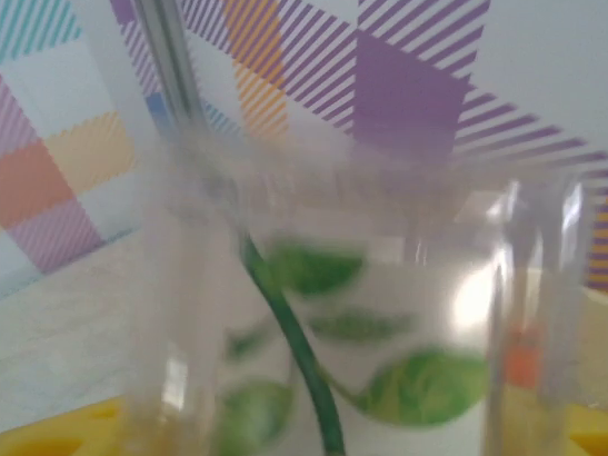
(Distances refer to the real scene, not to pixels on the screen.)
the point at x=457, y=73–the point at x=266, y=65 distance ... 20.5 centimeters
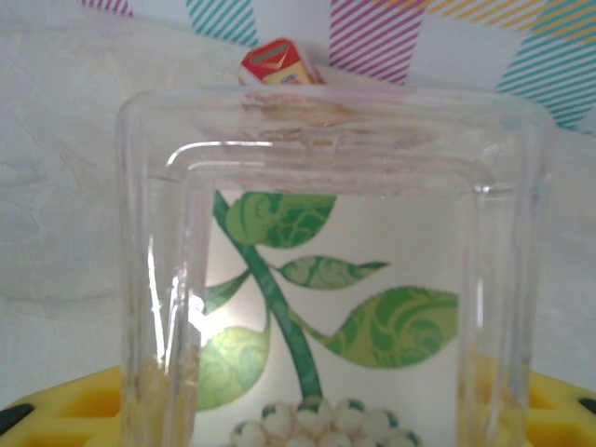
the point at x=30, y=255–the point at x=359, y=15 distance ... 38.8 centimeters
